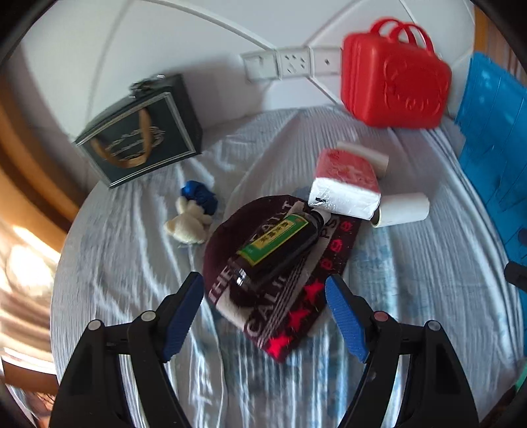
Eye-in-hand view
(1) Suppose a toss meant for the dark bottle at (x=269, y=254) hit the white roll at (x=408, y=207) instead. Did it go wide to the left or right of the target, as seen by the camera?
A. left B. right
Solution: B
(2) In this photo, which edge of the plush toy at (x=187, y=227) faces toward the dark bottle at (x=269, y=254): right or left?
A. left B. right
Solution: B
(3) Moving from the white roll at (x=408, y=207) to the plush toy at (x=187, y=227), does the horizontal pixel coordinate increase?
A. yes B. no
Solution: B
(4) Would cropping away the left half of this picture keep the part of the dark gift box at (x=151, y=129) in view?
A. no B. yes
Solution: A
